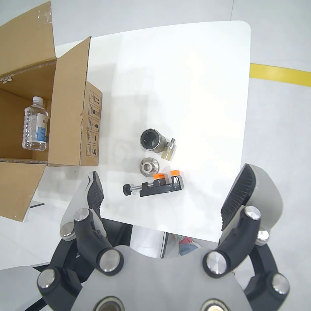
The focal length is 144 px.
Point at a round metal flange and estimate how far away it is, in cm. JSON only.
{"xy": [149, 166], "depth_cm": 39.9}
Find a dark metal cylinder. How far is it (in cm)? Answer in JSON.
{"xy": [152, 141], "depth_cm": 35.4}
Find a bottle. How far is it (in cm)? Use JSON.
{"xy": [35, 125], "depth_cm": 45.7}
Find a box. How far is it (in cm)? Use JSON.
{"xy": [67, 97], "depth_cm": 26.5}
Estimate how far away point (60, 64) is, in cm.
27.8
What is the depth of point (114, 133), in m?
0.438
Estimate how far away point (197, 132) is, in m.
0.384
